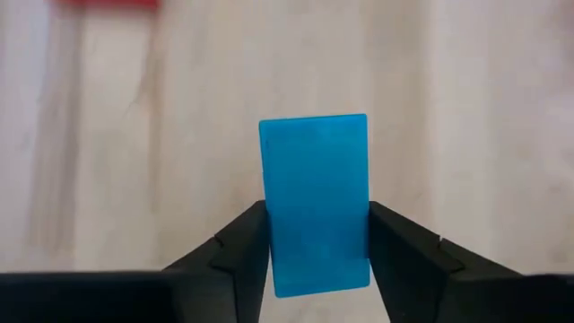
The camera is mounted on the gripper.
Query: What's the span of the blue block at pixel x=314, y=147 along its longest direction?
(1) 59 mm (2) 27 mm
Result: (1) 59 mm
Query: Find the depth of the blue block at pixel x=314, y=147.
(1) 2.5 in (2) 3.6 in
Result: (2) 3.6 in
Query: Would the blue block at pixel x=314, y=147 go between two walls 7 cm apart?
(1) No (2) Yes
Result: (2) Yes
